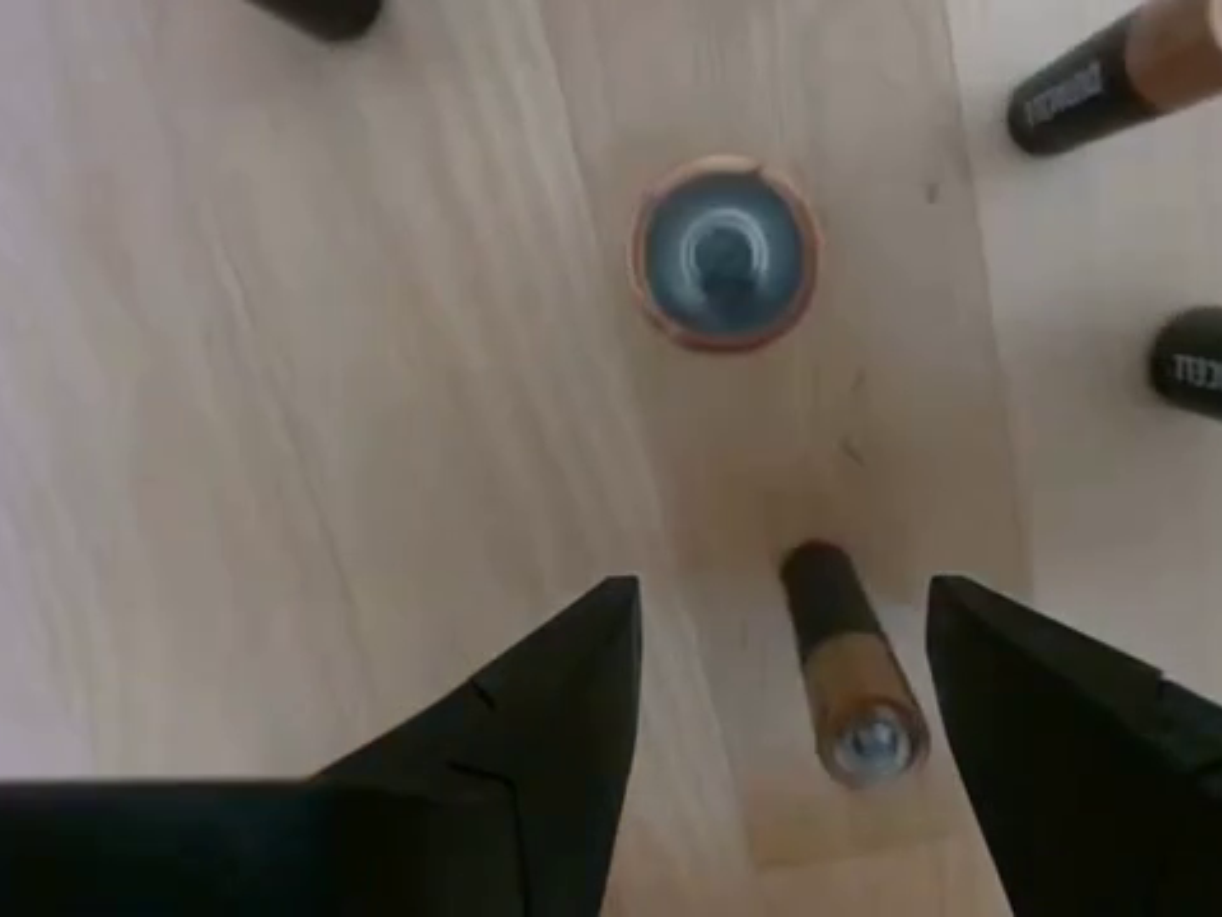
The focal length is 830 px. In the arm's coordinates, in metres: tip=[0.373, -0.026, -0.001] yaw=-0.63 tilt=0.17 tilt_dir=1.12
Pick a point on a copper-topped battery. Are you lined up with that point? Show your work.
Copper-topped battery: pixel (1185, 49)
Where the gripper would land: (792, 605)
Offset right in the image ~ 0.027 m
Offset up in the image ~ 0.058 m
Image right, in the arm's axes = (cos(yaw), sin(yaw)) = (cos(-0.63), sin(-0.63)) = (0.808, -0.589)
Image up, in the arm's axes = (-sin(yaw), cos(yaw)) = (0.589, 0.808)
Move = offset right * image right + offset up * image up = 0.027 * (0.808, -0.589) + 0.058 * (0.589, 0.808) = (0.056, 0.031) m
Goal = tip + move = (0.373, -0.026) + (0.056, 0.031) = (0.429, 0.005) m
Length of the move = sqrt(0.056**2 + 0.031**2) = 0.064 m
Lined up (within 0.02 m)? 0.064 >= 0.02, so no
